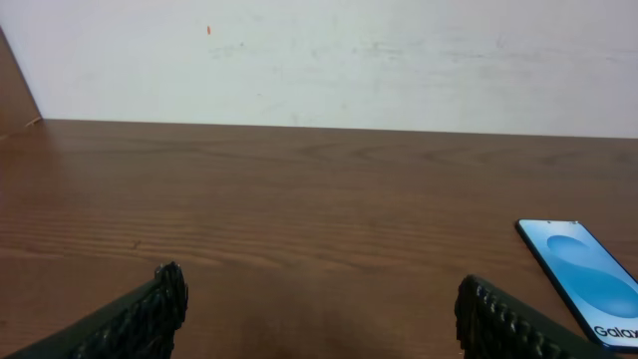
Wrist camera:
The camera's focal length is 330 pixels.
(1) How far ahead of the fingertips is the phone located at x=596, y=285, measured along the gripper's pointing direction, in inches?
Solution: 6.0 in in the pointing direction.
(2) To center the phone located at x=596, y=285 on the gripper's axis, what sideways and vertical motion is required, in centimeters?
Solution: It's 25.5 cm to the right and 14.6 cm down.
